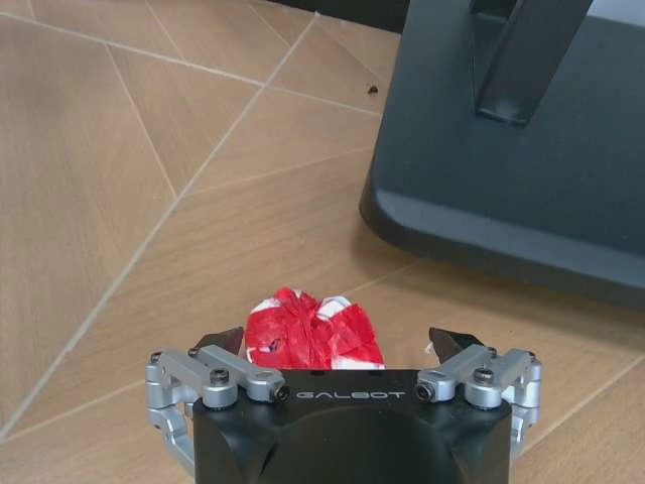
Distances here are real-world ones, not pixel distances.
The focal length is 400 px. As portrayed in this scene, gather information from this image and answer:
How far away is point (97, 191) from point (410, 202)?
0.827 feet

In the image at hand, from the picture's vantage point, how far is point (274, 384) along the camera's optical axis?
121 millimetres

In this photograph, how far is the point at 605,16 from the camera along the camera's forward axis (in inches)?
18.97

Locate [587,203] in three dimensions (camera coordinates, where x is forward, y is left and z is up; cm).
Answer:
(24.9, -17.0, 2.8)

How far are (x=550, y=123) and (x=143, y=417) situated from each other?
346 mm

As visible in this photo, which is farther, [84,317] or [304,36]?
[304,36]

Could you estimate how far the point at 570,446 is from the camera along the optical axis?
24.0 cm

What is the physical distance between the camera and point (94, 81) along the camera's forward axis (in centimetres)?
41.6

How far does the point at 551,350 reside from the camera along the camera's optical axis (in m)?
0.28

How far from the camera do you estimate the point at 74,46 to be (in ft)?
1.49

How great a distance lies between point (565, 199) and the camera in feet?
0.82

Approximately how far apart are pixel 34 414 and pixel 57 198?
0.559ft

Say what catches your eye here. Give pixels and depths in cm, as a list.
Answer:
- screen stand [524, 182]: 25.5 cm
- red-and-white wrapper [314, 338]: 22.5 cm

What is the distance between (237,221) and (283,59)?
0.905 ft

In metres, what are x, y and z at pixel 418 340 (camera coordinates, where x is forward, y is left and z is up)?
(0.273, -0.069, -0.064)

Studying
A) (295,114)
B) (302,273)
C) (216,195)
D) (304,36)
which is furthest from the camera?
(304,36)

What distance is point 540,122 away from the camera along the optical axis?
301 millimetres

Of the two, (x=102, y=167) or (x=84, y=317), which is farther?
(x=102, y=167)
